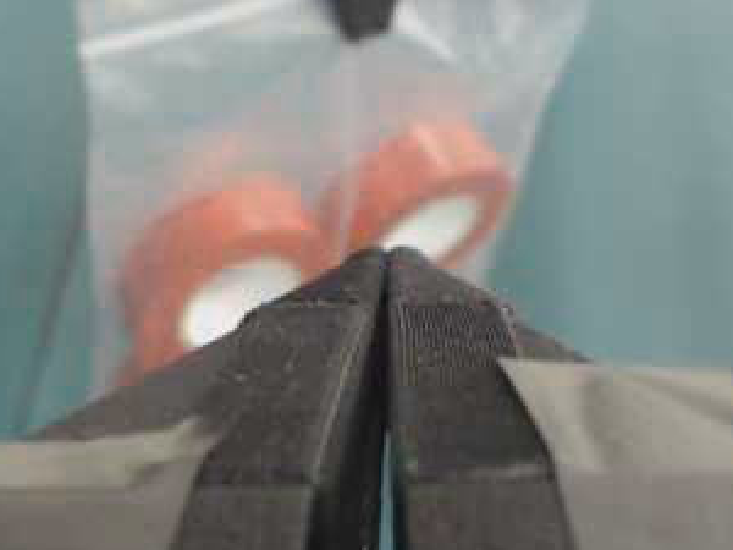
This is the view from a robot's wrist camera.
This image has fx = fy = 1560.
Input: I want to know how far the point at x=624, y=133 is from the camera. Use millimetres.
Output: 642 mm or so.
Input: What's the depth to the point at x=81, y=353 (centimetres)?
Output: I'd say 55.8 cm.
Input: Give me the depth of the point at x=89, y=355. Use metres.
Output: 0.556 m from the camera.
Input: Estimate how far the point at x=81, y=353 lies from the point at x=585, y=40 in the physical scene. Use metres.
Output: Somewhere around 0.276 m.
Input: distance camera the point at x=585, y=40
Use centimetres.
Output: That's 69.5 cm.
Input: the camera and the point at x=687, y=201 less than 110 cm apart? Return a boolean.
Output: true
